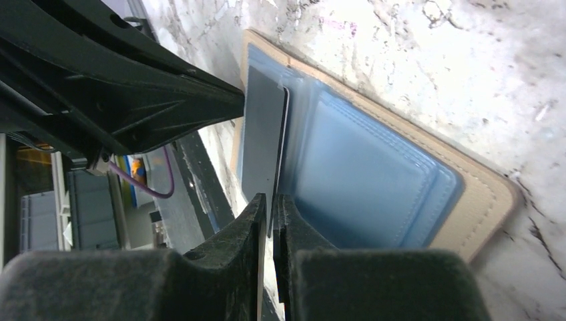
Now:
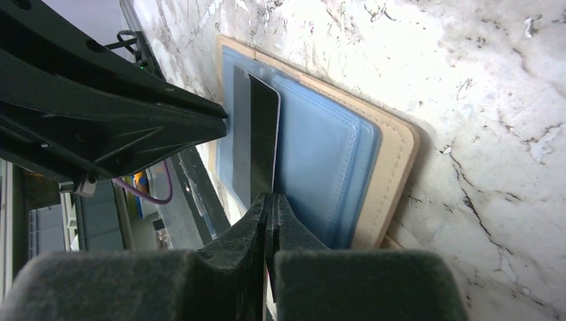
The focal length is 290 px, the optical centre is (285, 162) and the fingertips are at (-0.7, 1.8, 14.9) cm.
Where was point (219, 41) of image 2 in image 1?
[246, 37]
